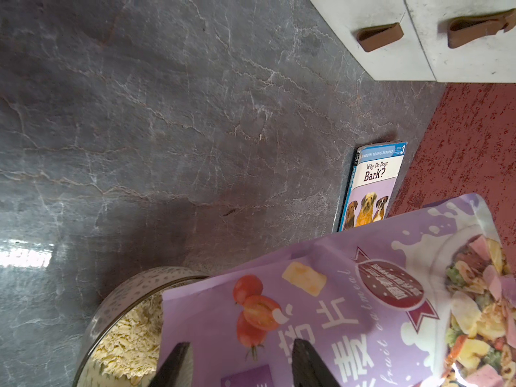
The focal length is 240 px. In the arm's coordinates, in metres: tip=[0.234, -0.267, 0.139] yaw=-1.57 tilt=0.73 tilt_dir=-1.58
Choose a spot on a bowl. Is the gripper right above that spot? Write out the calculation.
Bowl: pixel (123, 297)
Going straight down, the gripper lands at: (126, 225)
Error right in the picture ~ -0.021 m
Error up in the picture ~ -0.019 m
Picture right, in the arm's axes = (cos(yaw), sin(yaw)) = (cos(-1.57), sin(-1.57)) = (0.001, -1.000)
Picture up, in the arm's axes = (-sin(yaw), cos(yaw)) = (1.000, 0.001)
Move = error right * picture right + error up * picture up = -0.021 * (0.001, -1.000) + (-0.019) * (1.000, 0.001) = (-0.019, 0.021) m
New position = tip + move = (0.234, -0.267) + (-0.019, 0.021) = (0.215, -0.246) m
Length of the move = sqrt((-0.019)**2 + 0.021**2) = 0.028 m
Lined up (within 0.02 m)? 0.028 >= 0.02, so no
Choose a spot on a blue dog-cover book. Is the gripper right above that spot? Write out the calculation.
Blue dog-cover book: pixel (373, 184)
Going straight down, the gripper lands at: (126, 225)
Error right in the picture ~ 0.412 m
Error up in the picture ~ -0.066 m (measured in the arm's xy plane; from this camera angle, the point appears above the landing spot)
Picture right, in the arm's axes = (cos(yaw), sin(yaw)) = (cos(-1.57), sin(-1.57)) = (0.001, -1.000)
Picture up, in the arm's axes = (-sin(yaw), cos(yaw)) = (1.000, 0.001)
Move = error right * picture right + error up * picture up = 0.412 * (0.001, -1.000) + (-0.066) * (1.000, 0.001) = (-0.066, -0.412) m
New position = tip + move = (0.234, -0.267) + (-0.066, -0.412) = (0.168, -0.679) m
Length of the move = sqrt((-0.066)**2 + (-0.412)**2) = 0.417 m
Lined up (within 0.02 m)? 0.417 >= 0.02, so no
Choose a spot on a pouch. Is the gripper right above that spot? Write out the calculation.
Pouch: pixel (349, 319)
Going straight down, the gripper lands at: (126, 225)
Error right in the picture ~ 0.060 m
Error up in the picture ~ -0.015 m
Picture right, in the arm's axes = (cos(yaw), sin(yaw)) = (cos(-1.57), sin(-1.57)) = (0.001, -1.000)
Picture up, in the arm's axes = (-sin(yaw), cos(yaw)) = (1.000, 0.001)
Move = error right * picture right + error up * picture up = 0.060 * (0.001, -1.000) + (-0.015) * (1.000, 0.001) = (-0.015, -0.060) m
New position = tip + move = (0.234, -0.267) + (-0.015, -0.060) = (0.219, -0.327) m
Length of the move = sqrt((-0.015)**2 + (-0.060)**2) = 0.062 m
Lined up (within 0.02 m)? 0.062 >= 0.02, so no
